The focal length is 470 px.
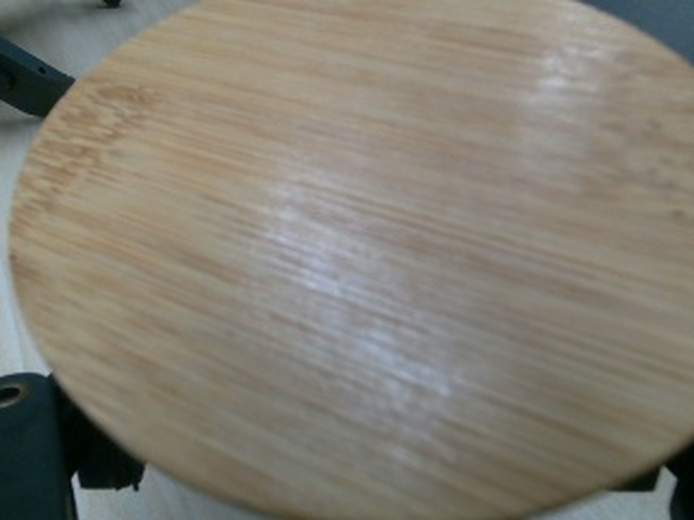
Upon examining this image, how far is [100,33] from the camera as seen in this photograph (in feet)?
0.756

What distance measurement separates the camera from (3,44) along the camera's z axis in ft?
0.524

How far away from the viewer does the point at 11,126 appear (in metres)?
0.182

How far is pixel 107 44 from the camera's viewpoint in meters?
0.224

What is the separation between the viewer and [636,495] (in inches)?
3.91

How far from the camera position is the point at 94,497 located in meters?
0.098

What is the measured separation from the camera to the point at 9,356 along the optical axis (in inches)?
4.81

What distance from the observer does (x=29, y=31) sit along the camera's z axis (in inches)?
9.13
